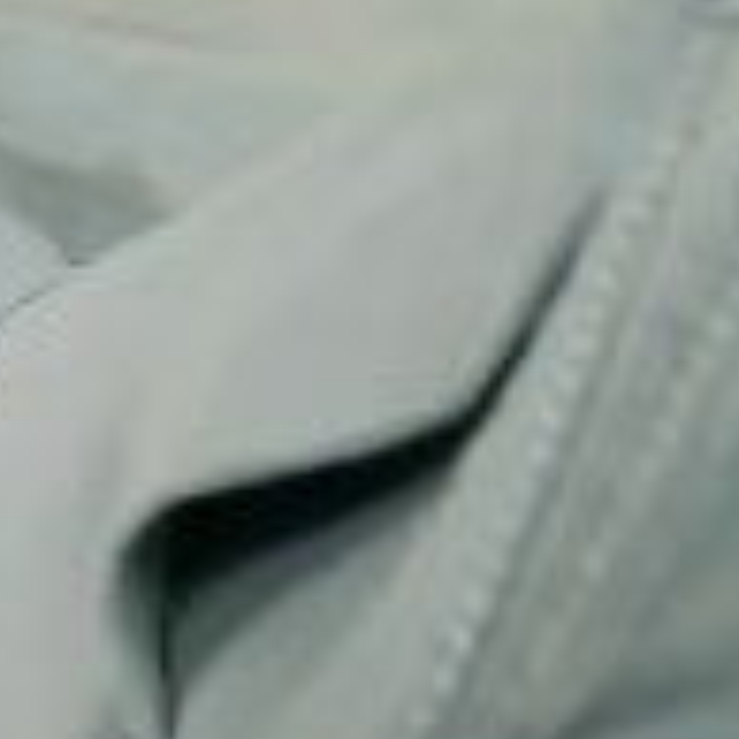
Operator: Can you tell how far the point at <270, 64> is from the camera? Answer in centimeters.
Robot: Close to 36.6 centimeters.
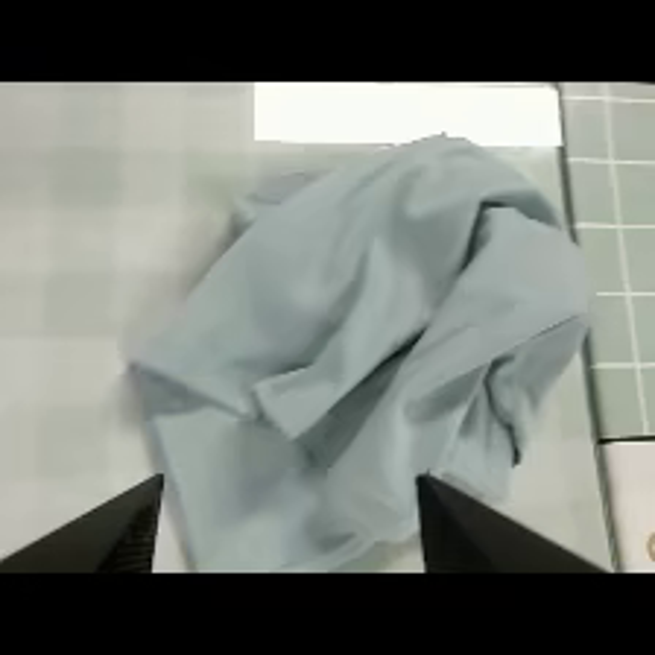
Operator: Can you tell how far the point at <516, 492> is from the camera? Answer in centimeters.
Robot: Close to 42.9 centimeters.
